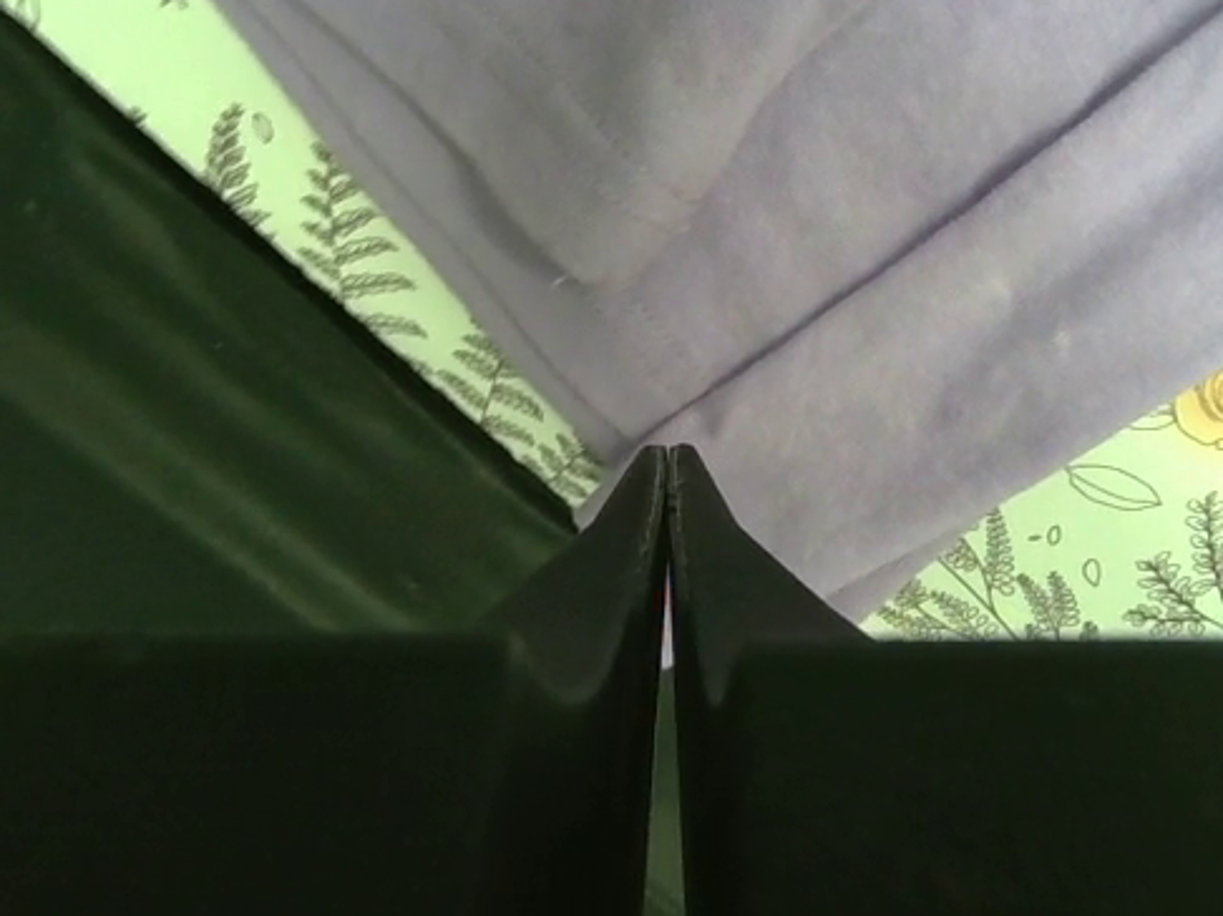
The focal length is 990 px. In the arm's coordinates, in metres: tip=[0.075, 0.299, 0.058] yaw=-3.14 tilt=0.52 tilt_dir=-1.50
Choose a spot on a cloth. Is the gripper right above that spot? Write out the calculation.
Cloth: pixel (821, 84)
Spot straight below the gripper: (677, 358)
Offset right in the picture ≈ 0.024 m
Offset up in the picture ≈ 0.052 m
Picture right, in the arm's axes = (cos(yaw), sin(yaw)) = (cos(-3.14), sin(-3.14)) = (-1.000, -0.002)
Picture up, in the arm's axes = (-sin(yaw), cos(yaw)) = (0.002, -1.000)
Move = offset right · picture right + offset up · picture up = 0.024 · (-1.000, -0.002) + 0.052 · (0.002, -1.000) = (-0.024, -0.052) m
Target = tip + move = (0.075, 0.299) + (-0.024, -0.052) = (0.051, 0.247) m
Length of the move = √((-0.024)² + (-0.052)²) = 0.057 m
Lined up (within 0.02 m)? 0.057 ≥ 0.02, so no
